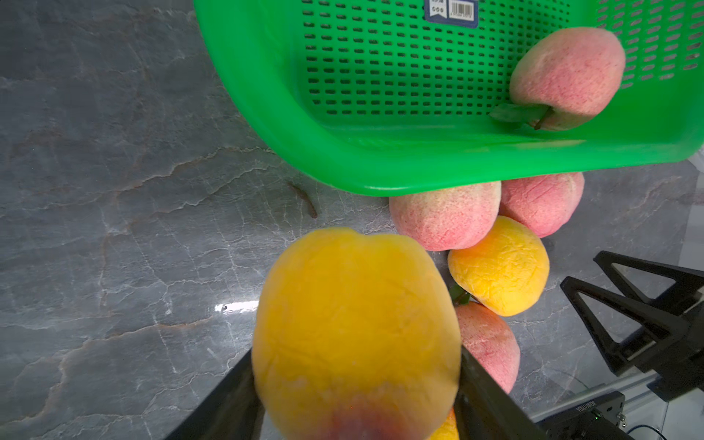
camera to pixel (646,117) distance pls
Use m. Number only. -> 0.21
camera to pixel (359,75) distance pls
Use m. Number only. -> 0.18
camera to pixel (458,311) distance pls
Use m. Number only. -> 0.22
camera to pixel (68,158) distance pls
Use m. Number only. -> 0.14
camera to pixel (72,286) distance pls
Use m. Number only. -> 0.14
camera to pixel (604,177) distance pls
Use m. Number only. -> 0.33
